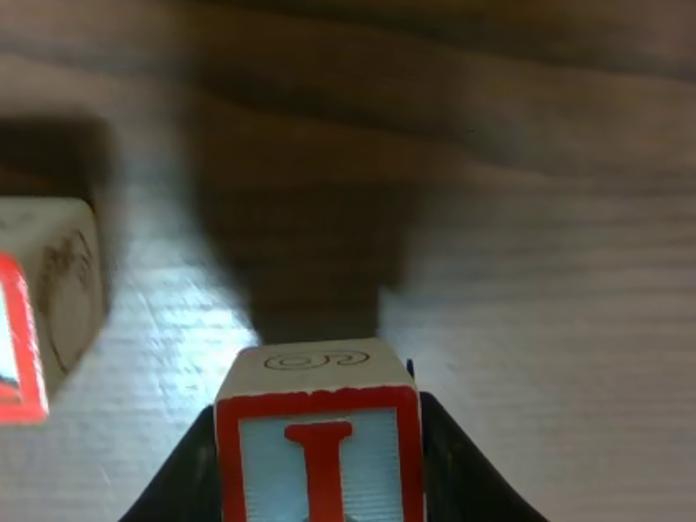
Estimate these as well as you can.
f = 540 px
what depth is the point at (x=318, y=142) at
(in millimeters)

Looks like 103 millimeters.

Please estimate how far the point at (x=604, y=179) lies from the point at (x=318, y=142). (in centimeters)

Straight line: 5.8 centimeters.

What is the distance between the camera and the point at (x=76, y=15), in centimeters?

9.1 centimeters.

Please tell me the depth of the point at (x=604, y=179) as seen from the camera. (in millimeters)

112 millimeters or so.

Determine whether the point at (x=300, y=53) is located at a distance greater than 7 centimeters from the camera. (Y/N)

Y

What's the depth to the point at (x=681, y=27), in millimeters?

Maybe 102 millimeters.

